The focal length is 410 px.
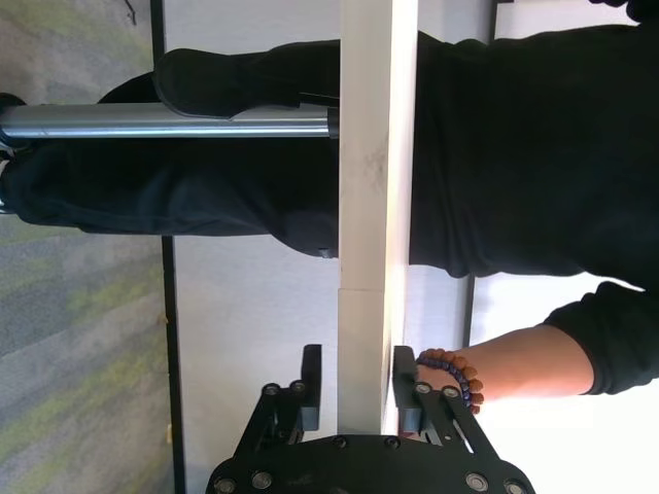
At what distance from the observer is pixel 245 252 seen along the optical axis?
127.9 centimetres

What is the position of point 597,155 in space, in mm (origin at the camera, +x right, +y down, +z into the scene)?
(288, -100, 431)

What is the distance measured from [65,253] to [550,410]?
136.7 centimetres

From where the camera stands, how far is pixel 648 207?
425mm

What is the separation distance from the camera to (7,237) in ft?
2.642

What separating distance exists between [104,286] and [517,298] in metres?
1.139

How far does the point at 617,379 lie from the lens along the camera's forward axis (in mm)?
452

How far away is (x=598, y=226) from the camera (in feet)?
1.501

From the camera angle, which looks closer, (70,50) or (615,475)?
(70,50)

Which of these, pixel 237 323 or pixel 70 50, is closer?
pixel 70 50

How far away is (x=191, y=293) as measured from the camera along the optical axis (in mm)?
1341

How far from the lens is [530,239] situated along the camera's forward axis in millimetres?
498

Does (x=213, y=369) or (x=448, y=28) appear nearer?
(x=448, y=28)

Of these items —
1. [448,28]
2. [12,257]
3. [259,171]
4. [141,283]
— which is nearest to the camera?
[259,171]

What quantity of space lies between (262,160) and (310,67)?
5.21 inches

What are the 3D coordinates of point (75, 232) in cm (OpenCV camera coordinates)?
(-61.2, -4.2, 97.2)

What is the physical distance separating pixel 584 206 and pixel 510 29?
0.807 meters

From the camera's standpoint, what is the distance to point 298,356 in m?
1.305

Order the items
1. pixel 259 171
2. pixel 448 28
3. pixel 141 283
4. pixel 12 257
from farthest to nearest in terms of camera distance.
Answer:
pixel 141 283
pixel 448 28
pixel 12 257
pixel 259 171

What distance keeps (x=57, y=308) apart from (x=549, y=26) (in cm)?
138.6

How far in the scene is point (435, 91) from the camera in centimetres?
49.5

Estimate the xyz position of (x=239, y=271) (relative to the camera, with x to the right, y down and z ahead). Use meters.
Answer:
(-0.286, 0.069, 1.293)

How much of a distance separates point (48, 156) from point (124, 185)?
0.126 meters
